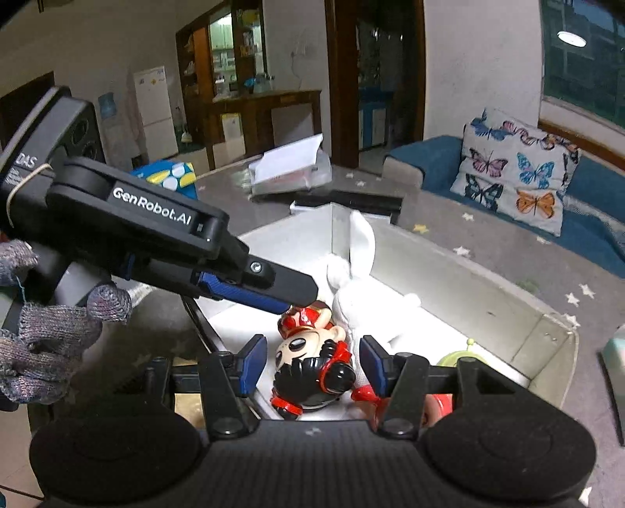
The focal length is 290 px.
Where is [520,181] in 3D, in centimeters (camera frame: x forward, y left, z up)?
(109.5, -101.2, 43.4)

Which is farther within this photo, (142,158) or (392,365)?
(142,158)

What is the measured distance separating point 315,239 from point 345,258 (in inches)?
1.69

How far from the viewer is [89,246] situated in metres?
0.114

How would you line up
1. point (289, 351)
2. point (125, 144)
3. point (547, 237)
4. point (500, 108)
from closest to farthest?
point (289, 351) → point (547, 237) → point (500, 108) → point (125, 144)

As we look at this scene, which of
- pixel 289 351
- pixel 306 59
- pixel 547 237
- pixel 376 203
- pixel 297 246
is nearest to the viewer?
pixel 289 351

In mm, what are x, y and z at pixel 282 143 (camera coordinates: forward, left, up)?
(2796, 301, 1311)

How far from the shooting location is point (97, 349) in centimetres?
25.1

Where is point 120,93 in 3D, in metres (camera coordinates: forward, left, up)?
(3.004, 2.814, 2.616)

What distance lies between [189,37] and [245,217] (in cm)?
462.5

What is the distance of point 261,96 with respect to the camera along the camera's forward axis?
1.932 m

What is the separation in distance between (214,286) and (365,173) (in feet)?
1.693

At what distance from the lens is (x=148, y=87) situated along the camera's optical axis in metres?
3.044

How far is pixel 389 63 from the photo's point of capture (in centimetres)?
299.5

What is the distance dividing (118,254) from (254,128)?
2.892m

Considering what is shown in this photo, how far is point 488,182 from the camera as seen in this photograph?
1193 mm

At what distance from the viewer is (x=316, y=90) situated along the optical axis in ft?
7.137

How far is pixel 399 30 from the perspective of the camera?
2635 mm

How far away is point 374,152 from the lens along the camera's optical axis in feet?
10.051

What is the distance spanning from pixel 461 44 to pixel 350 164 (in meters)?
1.575

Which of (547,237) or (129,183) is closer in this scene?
(129,183)

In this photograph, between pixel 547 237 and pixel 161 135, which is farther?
pixel 161 135

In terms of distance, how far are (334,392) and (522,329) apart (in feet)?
0.534
